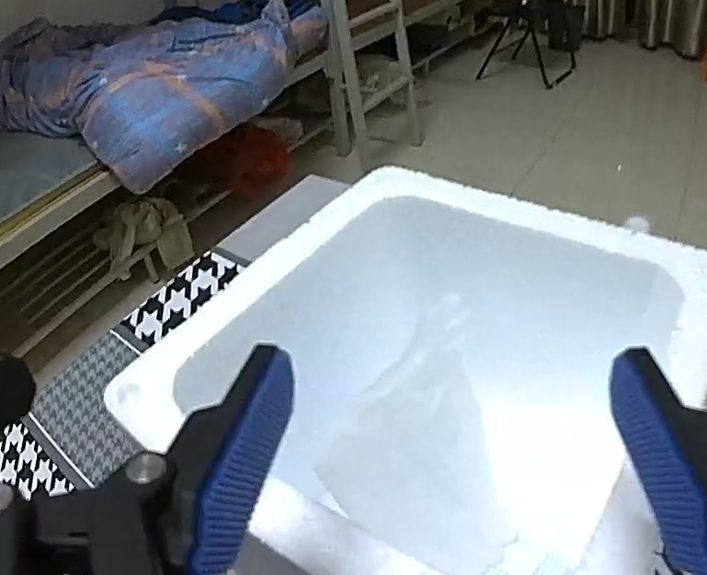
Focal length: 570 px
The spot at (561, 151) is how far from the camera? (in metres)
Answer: About 2.108 metres.
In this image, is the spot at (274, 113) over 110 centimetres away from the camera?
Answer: yes
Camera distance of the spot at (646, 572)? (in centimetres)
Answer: Estimated at 11.3 centimetres.
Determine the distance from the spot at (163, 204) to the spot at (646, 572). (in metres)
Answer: 1.800 metres
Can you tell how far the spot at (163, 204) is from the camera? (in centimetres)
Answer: That's 174.4 centimetres.
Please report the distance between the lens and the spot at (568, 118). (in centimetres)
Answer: Its depth is about 233.2 centimetres.
